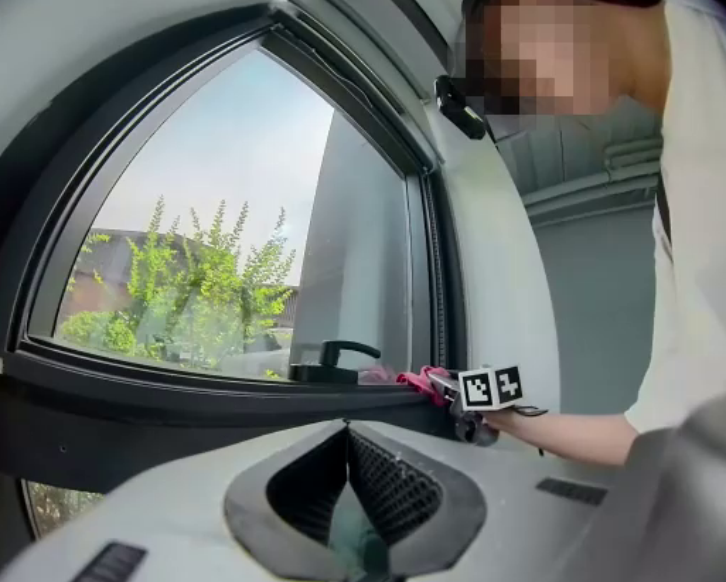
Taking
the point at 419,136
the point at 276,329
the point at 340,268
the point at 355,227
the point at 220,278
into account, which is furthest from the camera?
the point at 419,136

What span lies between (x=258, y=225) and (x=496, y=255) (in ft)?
1.955

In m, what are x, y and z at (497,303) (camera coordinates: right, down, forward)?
(0.357, 0.027, 0.523)

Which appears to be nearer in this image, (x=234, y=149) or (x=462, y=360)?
(x=234, y=149)

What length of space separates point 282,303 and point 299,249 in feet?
0.353

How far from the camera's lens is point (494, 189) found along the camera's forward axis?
61.9 cm

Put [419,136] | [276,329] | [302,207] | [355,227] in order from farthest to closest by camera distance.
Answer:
[419,136]
[355,227]
[302,207]
[276,329]

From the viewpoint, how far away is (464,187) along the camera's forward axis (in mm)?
697

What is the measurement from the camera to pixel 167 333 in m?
0.193

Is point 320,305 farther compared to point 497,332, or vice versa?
point 497,332

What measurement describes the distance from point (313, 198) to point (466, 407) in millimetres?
485

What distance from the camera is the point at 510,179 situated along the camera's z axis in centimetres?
59.0

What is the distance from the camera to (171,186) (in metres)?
0.216

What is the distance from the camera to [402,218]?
74.7cm

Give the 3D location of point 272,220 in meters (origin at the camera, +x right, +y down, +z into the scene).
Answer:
(-0.150, -0.122, 0.337)

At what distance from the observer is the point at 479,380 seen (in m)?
0.299

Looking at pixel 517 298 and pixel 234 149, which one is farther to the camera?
pixel 517 298

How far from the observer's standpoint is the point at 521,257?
0.514 meters

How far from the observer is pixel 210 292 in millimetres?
247

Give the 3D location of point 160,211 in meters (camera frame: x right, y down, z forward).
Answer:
(-0.259, -0.112, 0.205)

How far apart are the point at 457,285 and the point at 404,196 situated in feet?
1.342

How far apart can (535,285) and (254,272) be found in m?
0.625

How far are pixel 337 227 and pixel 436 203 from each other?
415mm
